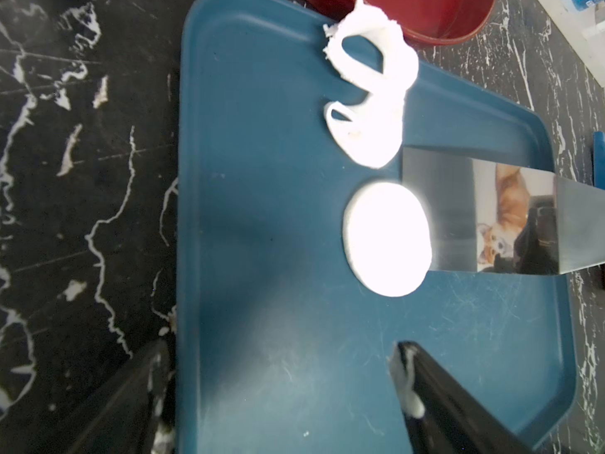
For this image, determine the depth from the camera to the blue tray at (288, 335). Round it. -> 13 centimeters
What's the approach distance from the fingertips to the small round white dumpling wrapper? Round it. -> 8 centimeters
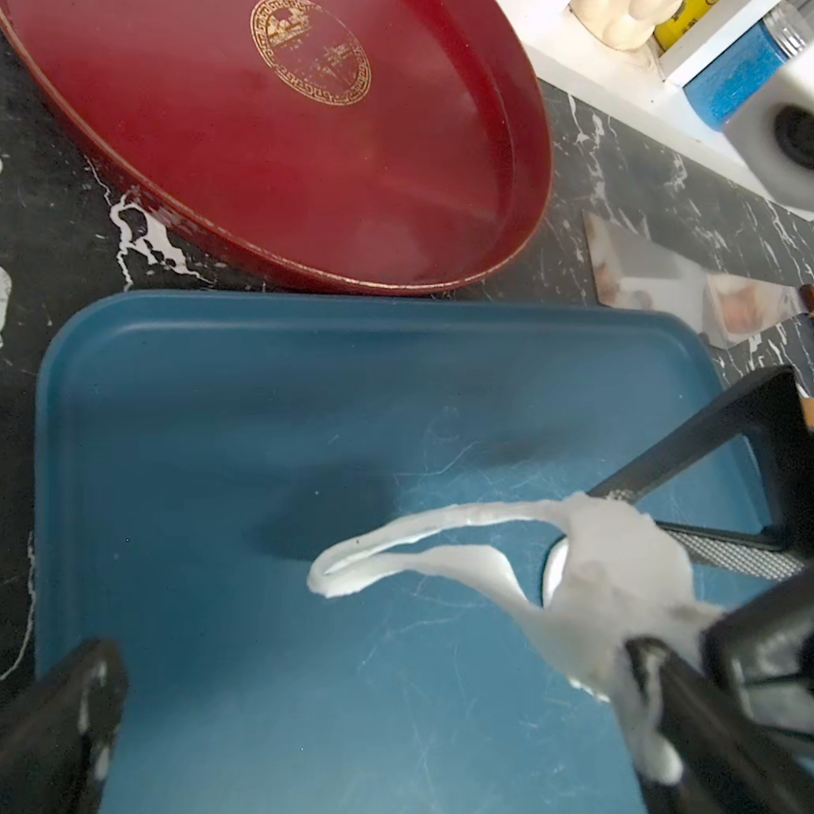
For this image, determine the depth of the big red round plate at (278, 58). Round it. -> 28 centimeters
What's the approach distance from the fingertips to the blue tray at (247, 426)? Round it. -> 10 centimeters
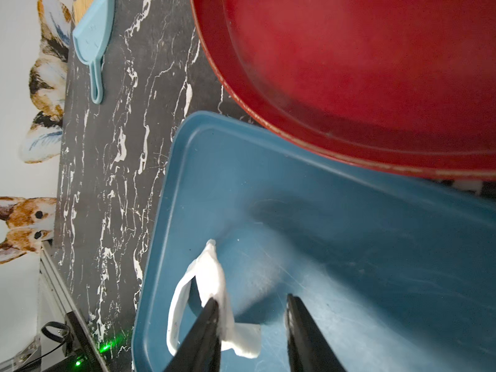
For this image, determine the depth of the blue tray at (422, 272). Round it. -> 10 centimeters
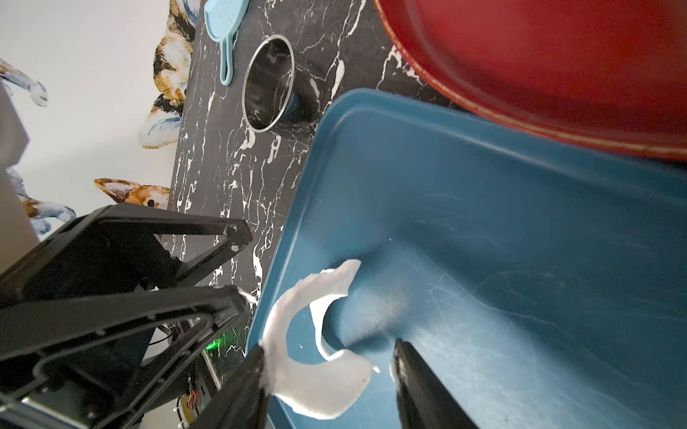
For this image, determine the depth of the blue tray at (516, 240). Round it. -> 12 centimeters
